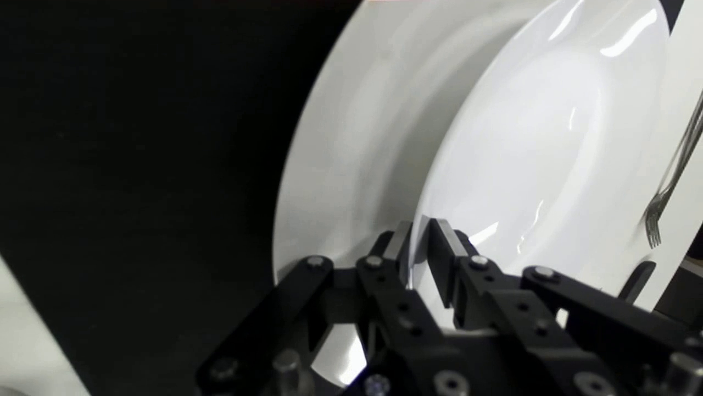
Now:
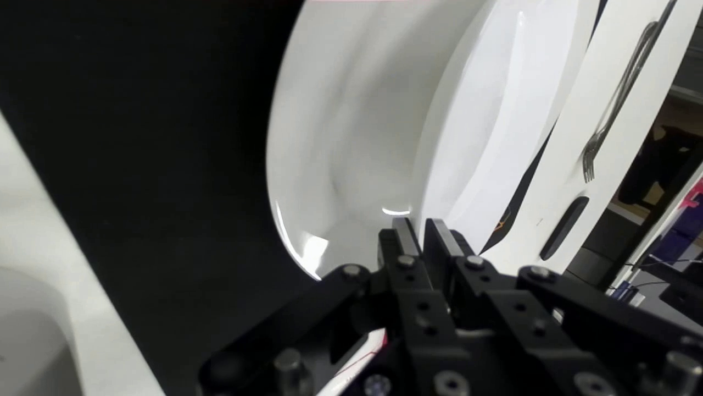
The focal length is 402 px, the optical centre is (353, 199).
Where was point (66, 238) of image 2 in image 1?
[48, 346]
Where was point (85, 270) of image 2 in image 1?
[71, 379]
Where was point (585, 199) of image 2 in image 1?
[651, 264]
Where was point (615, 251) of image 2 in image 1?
[690, 314]
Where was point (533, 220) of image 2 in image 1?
hidden
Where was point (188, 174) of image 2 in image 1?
[188, 268]
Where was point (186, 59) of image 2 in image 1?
[183, 149]
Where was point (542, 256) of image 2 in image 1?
hidden
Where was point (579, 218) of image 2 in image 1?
[646, 285]
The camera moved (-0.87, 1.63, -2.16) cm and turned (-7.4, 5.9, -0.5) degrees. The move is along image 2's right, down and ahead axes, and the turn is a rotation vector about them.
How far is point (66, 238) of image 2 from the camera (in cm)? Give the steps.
In image 1: (48, 346)
Lens distortion: small
Without the rotation = (48, 346) rotated by (7.4, -5.9, 0.5) degrees = (-10, 297)
Disparity in x = -10 - 66 = -76 px
Pixels from centre = -10 - 353 = -363 px
Depth = (focal length * move right - pixels from centre * move ahead) / disparity = (402 * (-0.87) - (-363) * (-2.16)) / (-76) = (-349.74 - 784.08) / (-76) = -1133.82 / (-76) = 14.9 cm
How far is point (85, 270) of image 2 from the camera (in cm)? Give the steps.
In image 1: (71, 379)
Lens distortion: small
Without the rotation = (71, 379) rotated by (7.4, -5.9, 0.5) degrees = (19, 329)
Disparity in x = 19 - 85 = -66 px
Pixels from centre = 19 - 353 = -334 px
Depth = (focal length * move right - pixels from centre * move ahead) / disparity = (402 * (-0.87) - (-334) * (-2.16)) / (-66) = (-349.74 - 721.44) / (-66) = -1071.18 / (-66) = 16.2 cm
